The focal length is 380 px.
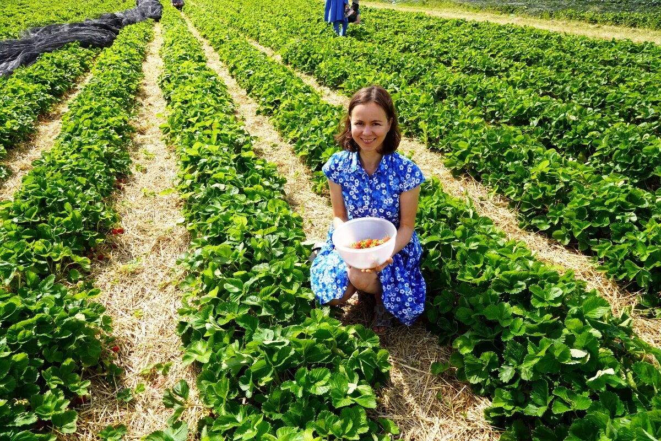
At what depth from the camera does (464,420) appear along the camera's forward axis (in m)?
2.40

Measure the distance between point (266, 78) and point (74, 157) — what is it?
4.45 meters

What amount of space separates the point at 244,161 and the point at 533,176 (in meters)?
3.32

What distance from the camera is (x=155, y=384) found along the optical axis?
2678 mm

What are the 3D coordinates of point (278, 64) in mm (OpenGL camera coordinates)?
(-1281, 3872, -9359)

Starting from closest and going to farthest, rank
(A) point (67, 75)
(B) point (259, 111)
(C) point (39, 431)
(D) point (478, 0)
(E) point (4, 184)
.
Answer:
(C) point (39, 431), (E) point (4, 184), (B) point (259, 111), (A) point (67, 75), (D) point (478, 0)

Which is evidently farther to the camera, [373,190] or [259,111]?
[259,111]

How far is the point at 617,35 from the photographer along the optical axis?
14.7 m

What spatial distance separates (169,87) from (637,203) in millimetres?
7850

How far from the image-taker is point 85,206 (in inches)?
150

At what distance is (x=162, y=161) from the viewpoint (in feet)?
19.2

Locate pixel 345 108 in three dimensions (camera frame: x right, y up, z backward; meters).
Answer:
(0.26, 1.96, -6.57)

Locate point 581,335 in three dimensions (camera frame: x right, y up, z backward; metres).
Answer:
(1.44, -0.66, -2.16)

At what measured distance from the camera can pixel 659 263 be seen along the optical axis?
306 cm

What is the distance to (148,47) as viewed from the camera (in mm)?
13961

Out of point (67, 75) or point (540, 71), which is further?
point (67, 75)

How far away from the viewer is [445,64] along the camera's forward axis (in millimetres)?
9969

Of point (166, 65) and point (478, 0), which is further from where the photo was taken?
point (478, 0)

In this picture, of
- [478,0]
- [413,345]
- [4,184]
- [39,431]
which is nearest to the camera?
[39,431]

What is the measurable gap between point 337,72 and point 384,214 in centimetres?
646

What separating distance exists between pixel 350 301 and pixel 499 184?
2.60 m

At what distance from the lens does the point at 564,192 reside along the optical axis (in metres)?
4.07

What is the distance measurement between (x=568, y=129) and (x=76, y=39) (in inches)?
561
